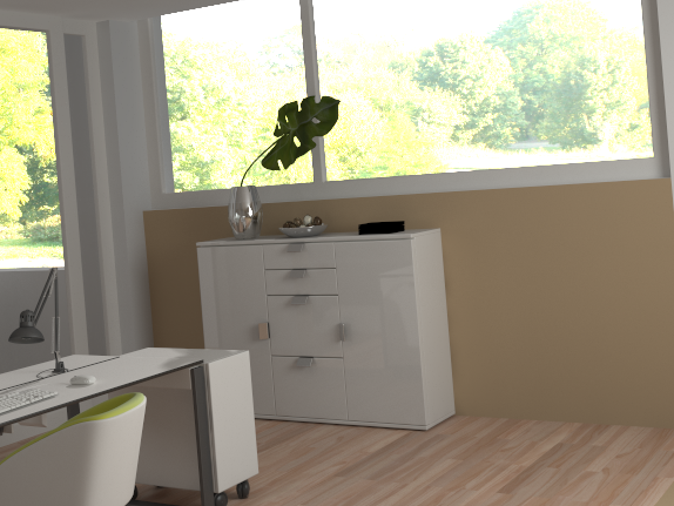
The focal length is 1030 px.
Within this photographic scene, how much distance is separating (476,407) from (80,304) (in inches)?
104

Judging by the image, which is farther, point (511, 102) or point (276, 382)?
point (276, 382)

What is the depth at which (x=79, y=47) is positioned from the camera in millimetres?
6902

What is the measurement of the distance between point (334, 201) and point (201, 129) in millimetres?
1218

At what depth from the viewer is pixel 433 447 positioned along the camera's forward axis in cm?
548

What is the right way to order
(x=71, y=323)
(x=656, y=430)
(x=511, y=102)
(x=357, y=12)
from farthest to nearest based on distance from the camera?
(x=71, y=323)
(x=357, y=12)
(x=511, y=102)
(x=656, y=430)

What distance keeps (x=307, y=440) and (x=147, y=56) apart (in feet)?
9.82

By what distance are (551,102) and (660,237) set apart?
3.14 feet

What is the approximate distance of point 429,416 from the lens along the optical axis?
230 inches

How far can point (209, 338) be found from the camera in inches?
257

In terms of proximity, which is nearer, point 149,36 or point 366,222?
point 366,222

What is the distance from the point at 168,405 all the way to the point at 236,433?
33 cm

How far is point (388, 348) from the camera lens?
587cm

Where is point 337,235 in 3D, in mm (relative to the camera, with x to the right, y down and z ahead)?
(3, -107, 6132)

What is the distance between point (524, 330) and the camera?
5.84 metres

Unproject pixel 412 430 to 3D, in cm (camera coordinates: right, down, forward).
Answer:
(42, 98, 587)

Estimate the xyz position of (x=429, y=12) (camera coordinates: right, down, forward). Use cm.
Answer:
(55, -143, 603)

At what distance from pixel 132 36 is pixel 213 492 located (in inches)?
144

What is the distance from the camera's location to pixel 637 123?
5.48 meters

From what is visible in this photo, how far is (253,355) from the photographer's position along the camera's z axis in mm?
6372

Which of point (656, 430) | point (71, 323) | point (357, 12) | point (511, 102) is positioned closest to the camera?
point (656, 430)

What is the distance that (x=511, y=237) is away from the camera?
19.1ft

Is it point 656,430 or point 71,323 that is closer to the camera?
point 656,430
